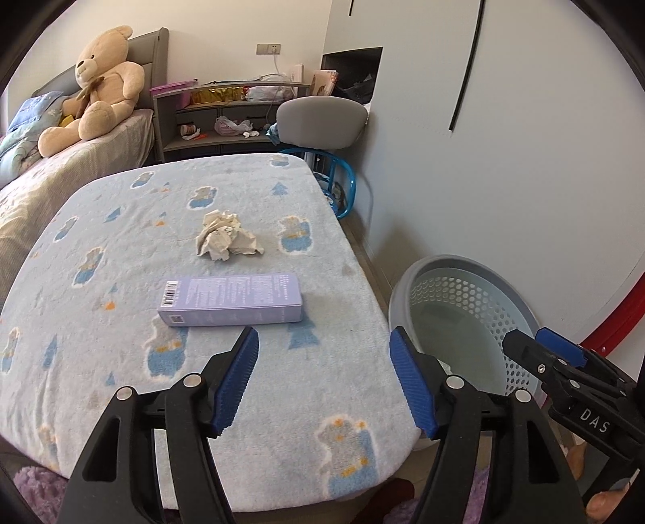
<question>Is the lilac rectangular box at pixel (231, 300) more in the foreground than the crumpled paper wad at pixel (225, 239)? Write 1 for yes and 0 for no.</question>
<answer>1</answer>
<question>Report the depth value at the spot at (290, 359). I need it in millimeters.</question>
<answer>229 millimeters</answer>
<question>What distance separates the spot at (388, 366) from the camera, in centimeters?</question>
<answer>23.5 centimeters</answer>
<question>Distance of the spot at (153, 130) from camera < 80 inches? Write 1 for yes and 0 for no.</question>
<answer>1</answer>
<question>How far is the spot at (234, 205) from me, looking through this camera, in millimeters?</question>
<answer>397 millimeters</answer>
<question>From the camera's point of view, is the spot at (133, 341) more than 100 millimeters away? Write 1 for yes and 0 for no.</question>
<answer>1</answer>
